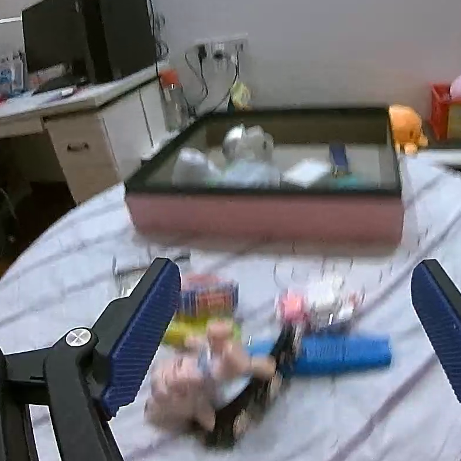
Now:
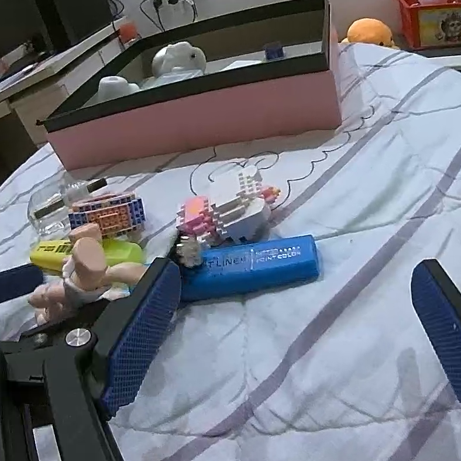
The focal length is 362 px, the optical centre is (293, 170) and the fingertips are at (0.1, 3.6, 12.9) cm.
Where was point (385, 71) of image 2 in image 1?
[435, 194]
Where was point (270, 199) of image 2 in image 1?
[355, 305]
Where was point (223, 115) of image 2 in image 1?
[306, 221]
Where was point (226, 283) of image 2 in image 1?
[321, 368]
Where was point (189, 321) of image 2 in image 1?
[290, 394]
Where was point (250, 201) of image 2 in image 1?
[341, 306]
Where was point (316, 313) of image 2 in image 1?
[390, 393]
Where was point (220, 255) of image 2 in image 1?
[315, 345]
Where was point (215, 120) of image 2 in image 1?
[298, 223]
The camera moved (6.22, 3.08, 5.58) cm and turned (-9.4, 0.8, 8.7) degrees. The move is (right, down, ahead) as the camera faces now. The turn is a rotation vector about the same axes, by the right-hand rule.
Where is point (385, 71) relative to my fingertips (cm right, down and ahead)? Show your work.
In image 1: (435, 194)
Lens distortion: too large to triangulate
Depth ≈ 31.4 cm
Right of the camera ≈ 8.4 cm
Down from the camera ≈ -9.0 cm
From the fingertips = (right, down, depth) − fingertips = (8.4, -9.0, 31.4) − (0.1, 3.6, 12.9) = (8.3, -12.6, 18.5) cm
Between the fingers? no
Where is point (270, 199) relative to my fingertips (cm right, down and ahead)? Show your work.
In image 1: (355, 305)
Lens distortion: small
Without the rotation = (355, 305) rotated by (9.4, -0.8, -8.7) degrees = (362, 231)
Parallax in x = 362 − 270 = 92 px
Pixels from centre = 362 − 293 = 69 px
Depth = (focal length × move right − pixels from centre × move ahead) ÷ parallax = (362 × 6.22 − 69 × 5.58) ÷ 92 = (2251.64 − 385.02) ÷ 92 = 1866.62 ÷ 92 = 20.3 cm
Right of the camera = (x − centre x) × depth ÷ focal length = (270 − 293) × 20.3 ÷ 362 = -1.3 cm
Down from the camera = (y − centre y) × depth ÷ focal length = (199 − 170) × 20.3 ÷ 362 = 1.6 cm
From the fingertips = (right, down, depth) − fingertips = (-1.3, 1.6, 20.3) − (0.1, 3.6, 12.9) = (-1.4, -2.0, 7.4) cm
Between the fingers? no
